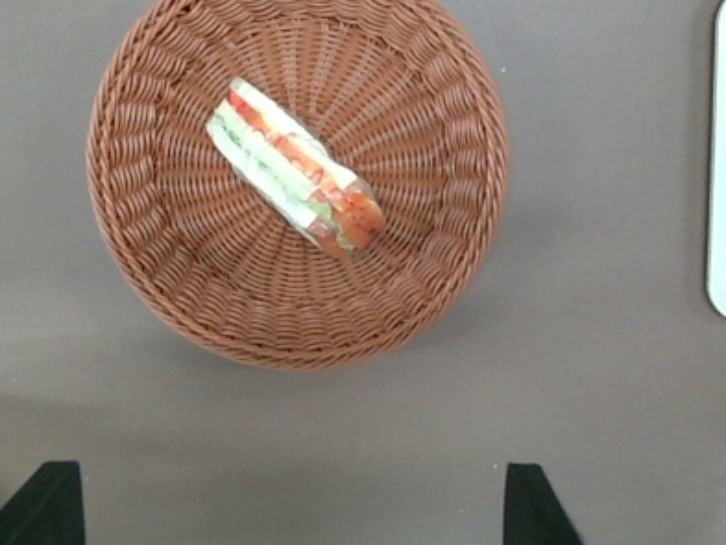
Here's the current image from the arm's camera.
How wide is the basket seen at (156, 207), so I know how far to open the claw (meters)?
0.289m

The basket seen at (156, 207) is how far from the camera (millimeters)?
544mm

